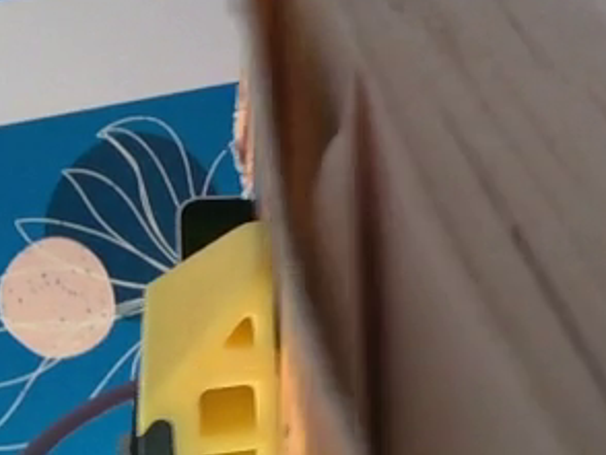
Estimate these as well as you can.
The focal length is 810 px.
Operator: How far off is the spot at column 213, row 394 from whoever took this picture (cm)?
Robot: I'd say 14.7 centimeters.
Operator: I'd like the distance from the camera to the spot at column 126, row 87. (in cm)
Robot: 71.2 centimeters or so.
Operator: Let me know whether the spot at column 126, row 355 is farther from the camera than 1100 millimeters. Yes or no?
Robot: no
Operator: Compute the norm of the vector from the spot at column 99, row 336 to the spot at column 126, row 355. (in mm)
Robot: roughly 28 millimeters
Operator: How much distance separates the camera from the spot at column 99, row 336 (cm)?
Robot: Around 70.6 centimeters.
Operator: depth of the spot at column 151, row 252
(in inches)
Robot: Around 27.7 inches.
